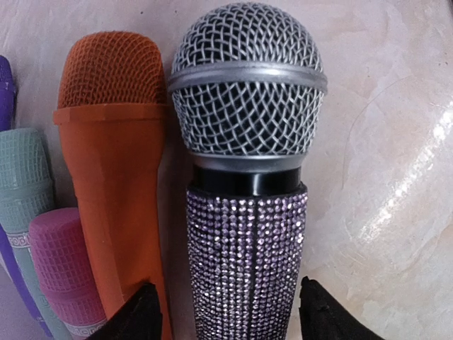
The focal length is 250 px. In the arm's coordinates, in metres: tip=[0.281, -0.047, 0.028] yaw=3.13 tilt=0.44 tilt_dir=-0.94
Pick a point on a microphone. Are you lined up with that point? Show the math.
Microphone: pixel (248, 83)
Spot straight below the gripper: (230, 294)
Gap right in the image ~ 0.013 m
Gap up in the image ~ 0.075 m
Image right, in the arm's axes = (cos(yaw), sin(yaw)) = (cos(3.13), sin(3.13)) = (-1.000, 0.012)
Image up, in the arm's axes = (-sin(yaw), cos(yaw)) = (-0.012, -1.000)
Move = gap right * image right + gap up * image up = 0.013 * (-1.000, 0.012) + 0.075 * (-0.012, -1.000) = (-0.014, -0.075) m
Target = tip + move = (0.281, -0.047) + (-0.014, -0.075) = (0.267, -0.122) m
Distance to move = sqrt((-0.014)**2 + (-0.075)**2) = 0.076 m
Lined up (within 0.02 m)? 0.076 >= 0.02, so no
